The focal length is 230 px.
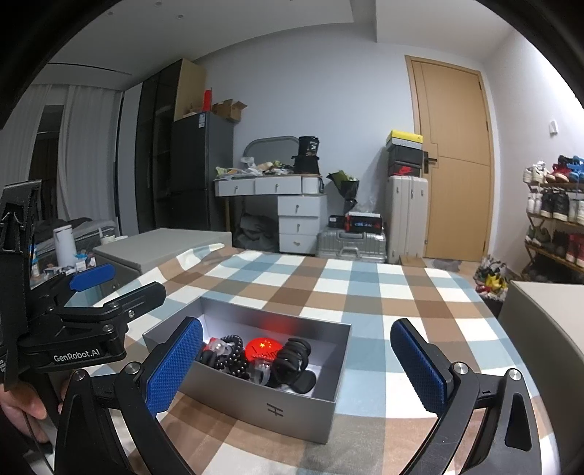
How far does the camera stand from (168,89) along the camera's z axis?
1753mm

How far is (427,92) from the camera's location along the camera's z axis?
1502mm

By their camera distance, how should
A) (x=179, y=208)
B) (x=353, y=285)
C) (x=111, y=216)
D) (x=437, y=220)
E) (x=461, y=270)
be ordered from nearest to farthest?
(x=353, y=285) → (x=461, y=270) → (x=437, y=220) → (x=179, y=208) → (x=111, y=216)

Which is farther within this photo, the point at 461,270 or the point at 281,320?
the point at 461,270

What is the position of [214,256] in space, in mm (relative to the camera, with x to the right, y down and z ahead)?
(-227, 6, 586)

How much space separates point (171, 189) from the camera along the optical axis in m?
2.008

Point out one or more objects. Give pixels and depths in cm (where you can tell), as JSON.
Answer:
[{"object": "open grey box", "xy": [274, 409], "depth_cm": 13.3}, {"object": "black bead bracelet", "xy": [233, 360]}]

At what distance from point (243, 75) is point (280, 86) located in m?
0.530

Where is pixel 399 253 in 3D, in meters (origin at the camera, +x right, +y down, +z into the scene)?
(0.752, -0.007, 1.547)

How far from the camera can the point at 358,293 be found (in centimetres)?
39.8

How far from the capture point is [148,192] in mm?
2206

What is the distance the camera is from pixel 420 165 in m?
1.448

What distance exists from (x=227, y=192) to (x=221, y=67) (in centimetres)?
177.0

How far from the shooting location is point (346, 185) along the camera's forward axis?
1.794m

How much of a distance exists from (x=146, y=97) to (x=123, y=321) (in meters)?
3.238

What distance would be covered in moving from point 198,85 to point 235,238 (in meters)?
1.995

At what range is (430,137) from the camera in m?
1.646

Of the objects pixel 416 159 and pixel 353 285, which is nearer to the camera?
pixel 353 285
